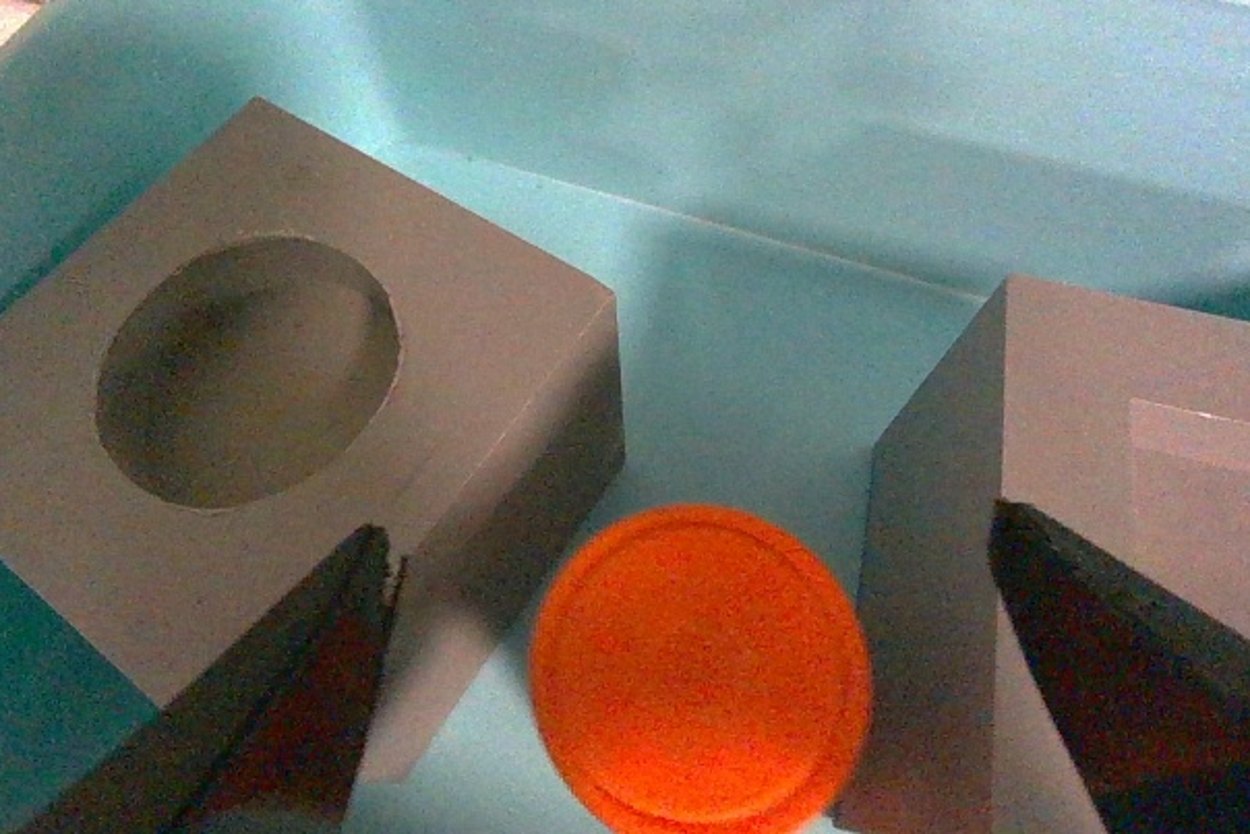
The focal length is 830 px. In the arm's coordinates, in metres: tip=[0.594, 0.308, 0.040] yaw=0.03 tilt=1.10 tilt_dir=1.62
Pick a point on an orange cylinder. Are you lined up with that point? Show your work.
Orange cylinder: pixel (700, 665)
Spot straight below the gripper: (646, 597)
Gap right in the picture ≈ 0.008 m
Gap up in the picture ≈ -0.010 m
Picture right, in the arm's axes = (cos(yaw), sin(yaw)) = (cos(0.03), sin(0.03)) = (1.000, 0.030)
Picture up, in the arm's axes = (-sin(yaw), cos(yaw)) = (-0.030, 1.000)
Move = gap right · picture right + gap up · picture up = 0.008 · (1.000, 0.030) + (-0.010) · (-0.030, 1.000) = (0.008, -0.010) m
Goal = tip + move = (0.594, 0.308) + (0.008, -0.010) = (0.602, 0.298) m
Length of the move = √(0.008² + (-0.010)²) = 0.013 m
Lined up (within 0.02 m)? 0.013 < 0.02, so yes
